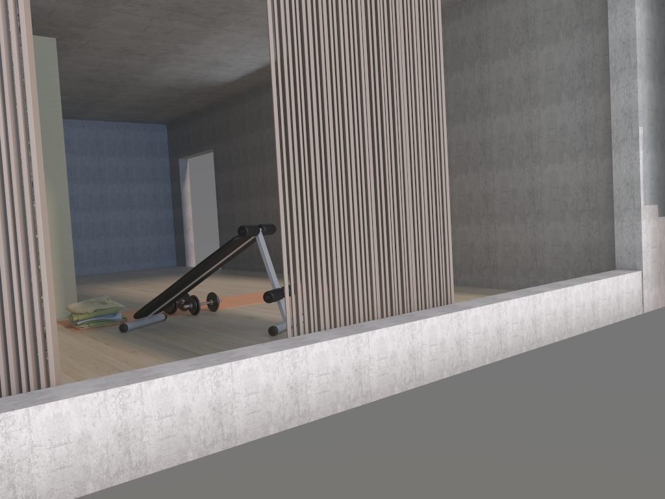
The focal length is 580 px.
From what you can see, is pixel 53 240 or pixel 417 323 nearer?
pixel 417 323

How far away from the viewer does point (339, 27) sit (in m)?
2.66

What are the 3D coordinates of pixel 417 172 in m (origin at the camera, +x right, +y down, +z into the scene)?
(0.44, -0.40, 2.99)

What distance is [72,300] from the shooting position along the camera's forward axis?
5.28 m

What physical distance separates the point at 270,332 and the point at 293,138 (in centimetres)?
170

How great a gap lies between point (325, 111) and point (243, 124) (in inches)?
260

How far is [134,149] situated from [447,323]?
9401 millimetres

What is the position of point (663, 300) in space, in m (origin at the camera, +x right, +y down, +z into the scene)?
(2.49, 0.38, 4.34)

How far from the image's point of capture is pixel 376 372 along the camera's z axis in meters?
2.54

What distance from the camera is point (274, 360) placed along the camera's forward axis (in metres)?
2.21

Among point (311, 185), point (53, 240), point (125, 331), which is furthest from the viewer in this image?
point (53, 240)

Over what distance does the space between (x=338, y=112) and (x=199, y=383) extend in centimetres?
137

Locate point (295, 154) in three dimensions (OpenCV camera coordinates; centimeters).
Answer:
(-16, -41, 252)

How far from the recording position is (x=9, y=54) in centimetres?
186

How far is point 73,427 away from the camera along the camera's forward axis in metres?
1.76

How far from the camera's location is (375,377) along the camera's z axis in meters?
2.53

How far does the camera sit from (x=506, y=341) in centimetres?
313

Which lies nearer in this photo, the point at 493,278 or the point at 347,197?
the point at 347,197

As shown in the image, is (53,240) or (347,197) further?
(53,240)

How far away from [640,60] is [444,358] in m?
2.78

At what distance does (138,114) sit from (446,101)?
6270 mm

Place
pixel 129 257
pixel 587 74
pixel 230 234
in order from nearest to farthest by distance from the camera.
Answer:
pixel 587 74 < pixel 230 234 < pixel 129 257

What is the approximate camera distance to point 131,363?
329 cm
